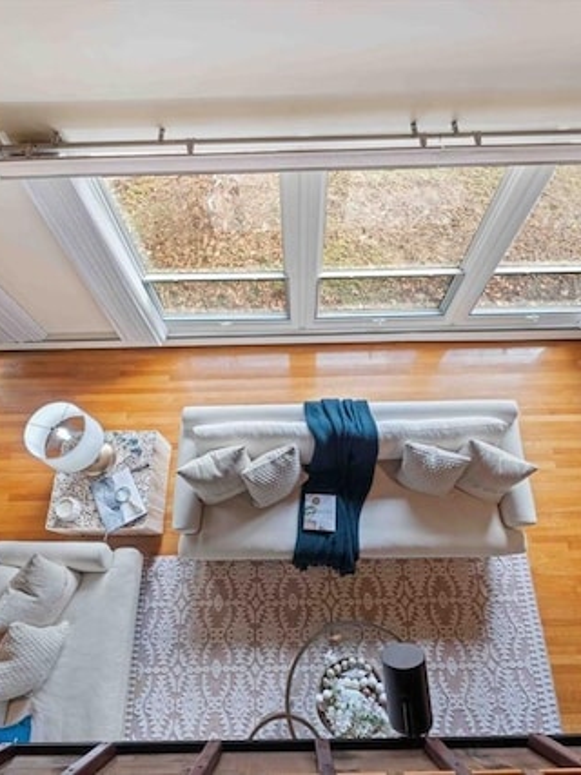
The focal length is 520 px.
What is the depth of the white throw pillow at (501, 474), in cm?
220.1
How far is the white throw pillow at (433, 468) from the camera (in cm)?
224.4
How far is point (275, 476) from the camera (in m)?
2.25
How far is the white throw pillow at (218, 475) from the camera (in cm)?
222.9
